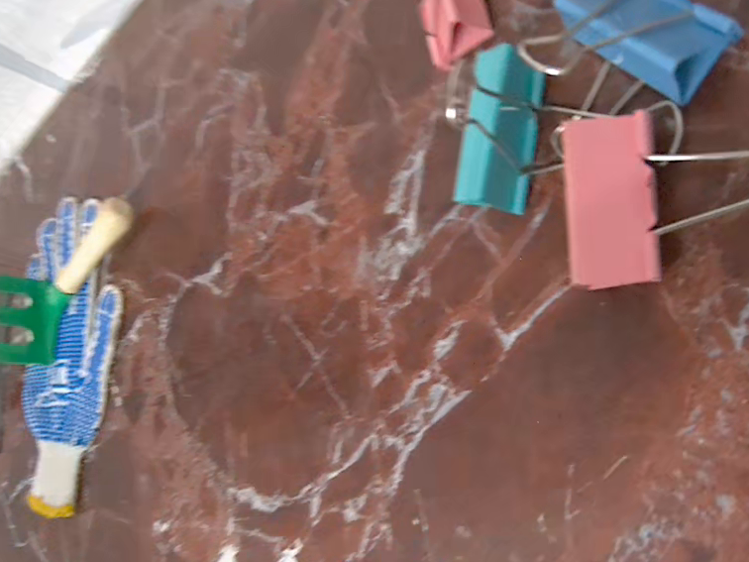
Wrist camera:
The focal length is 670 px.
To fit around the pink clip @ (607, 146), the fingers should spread 2.7 centimetres.
